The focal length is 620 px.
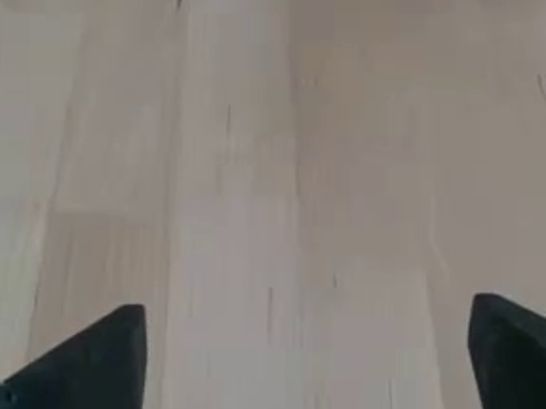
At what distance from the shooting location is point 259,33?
11.10 inches

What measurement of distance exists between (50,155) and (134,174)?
34mm

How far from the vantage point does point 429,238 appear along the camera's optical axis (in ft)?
0.77

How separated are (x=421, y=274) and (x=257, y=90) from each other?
10.2 centimetres

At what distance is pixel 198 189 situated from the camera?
23.7cm

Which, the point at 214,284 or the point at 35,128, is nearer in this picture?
the point at 214,284

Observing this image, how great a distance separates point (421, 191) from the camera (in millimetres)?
247

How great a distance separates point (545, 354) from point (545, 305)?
156 millimetres

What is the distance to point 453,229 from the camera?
23.9 cm

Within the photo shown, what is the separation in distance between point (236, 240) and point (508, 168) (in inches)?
4.57

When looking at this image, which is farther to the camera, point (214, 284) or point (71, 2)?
point (71, 2)

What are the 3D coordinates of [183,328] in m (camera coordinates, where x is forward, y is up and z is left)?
(0.208, -0.042, 0.031)

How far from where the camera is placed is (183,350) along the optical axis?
0.669ft

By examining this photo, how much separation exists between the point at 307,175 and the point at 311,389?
0.275 ft

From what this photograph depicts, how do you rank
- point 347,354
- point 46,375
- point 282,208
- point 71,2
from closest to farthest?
point 46,375 < point 347,354 < point 282,208 < point 71,2

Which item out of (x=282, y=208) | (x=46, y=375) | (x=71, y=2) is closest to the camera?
(x=46, y=375)

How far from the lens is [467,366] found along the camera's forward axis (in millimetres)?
211

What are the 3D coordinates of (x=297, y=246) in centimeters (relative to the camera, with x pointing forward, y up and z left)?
(22.9, -1.6, -0.9)

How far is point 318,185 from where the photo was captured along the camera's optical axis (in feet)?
0.80

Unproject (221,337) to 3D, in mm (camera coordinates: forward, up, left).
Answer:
(208, -45, 18)

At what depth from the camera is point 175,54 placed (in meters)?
0.27

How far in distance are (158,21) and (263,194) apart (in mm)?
100
